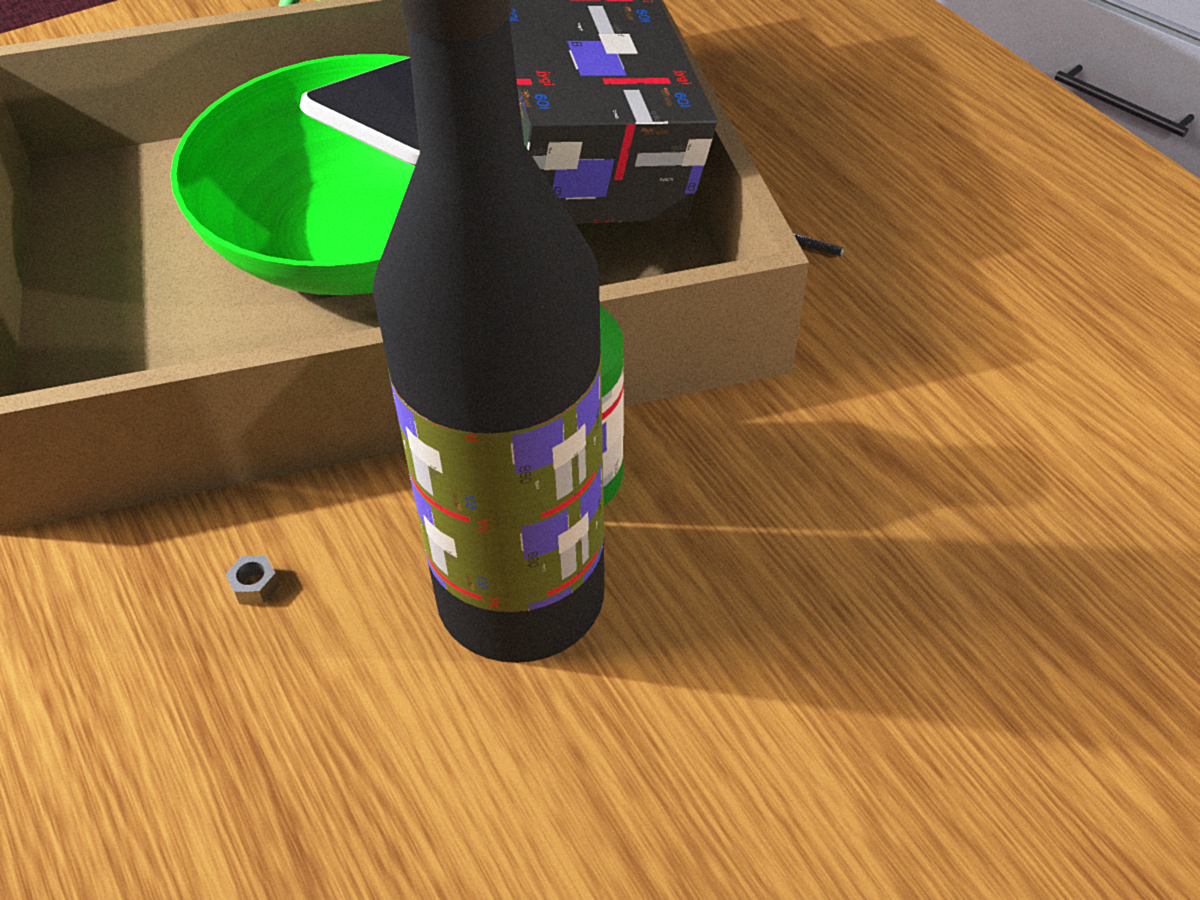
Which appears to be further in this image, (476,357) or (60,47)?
(60,47)

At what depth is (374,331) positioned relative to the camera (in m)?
0.56

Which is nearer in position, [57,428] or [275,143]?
[57,428]

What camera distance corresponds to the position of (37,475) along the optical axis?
0.56 meters

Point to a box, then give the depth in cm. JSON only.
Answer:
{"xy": [610, 107], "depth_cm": 60.2}

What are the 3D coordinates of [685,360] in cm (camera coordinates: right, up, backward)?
(4.2, 4.4, -61.8)

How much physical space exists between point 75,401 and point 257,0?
1.523 feet

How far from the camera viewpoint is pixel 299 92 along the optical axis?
73.4cm

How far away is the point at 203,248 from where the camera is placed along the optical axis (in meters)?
0.71

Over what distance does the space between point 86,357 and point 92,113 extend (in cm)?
18.7

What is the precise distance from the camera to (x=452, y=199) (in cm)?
37.2

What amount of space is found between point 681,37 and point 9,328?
40.1 cm

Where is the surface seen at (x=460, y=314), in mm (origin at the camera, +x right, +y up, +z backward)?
(-43, 42, -388)

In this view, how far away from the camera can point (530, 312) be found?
1.284 feet

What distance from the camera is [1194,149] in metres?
1.37

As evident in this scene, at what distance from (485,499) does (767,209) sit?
24.7 cm

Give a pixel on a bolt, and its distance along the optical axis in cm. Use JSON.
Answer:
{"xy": [819, 245], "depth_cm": 70.1}

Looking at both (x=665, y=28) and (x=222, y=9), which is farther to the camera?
(x=222, y=9)

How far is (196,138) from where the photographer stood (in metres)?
0.69
